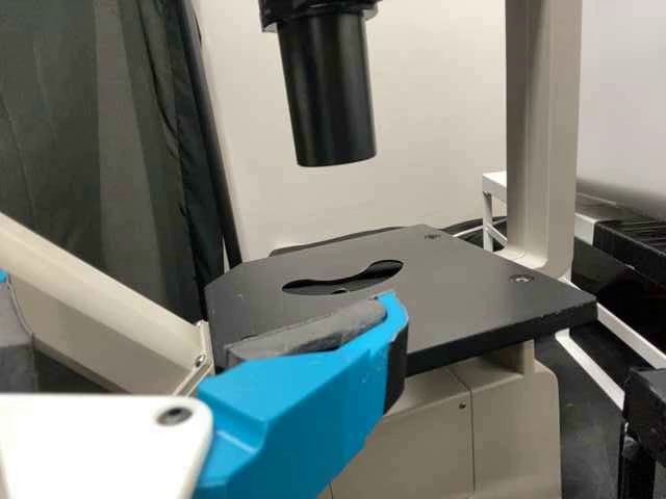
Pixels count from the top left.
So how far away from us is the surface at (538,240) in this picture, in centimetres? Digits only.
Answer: 30.9
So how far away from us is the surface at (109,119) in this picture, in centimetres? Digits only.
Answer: 75.4
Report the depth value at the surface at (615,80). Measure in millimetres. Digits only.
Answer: 363
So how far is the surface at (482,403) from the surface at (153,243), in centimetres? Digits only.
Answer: 72.5
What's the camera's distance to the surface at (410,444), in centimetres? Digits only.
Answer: 26.0
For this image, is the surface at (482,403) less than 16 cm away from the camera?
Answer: No
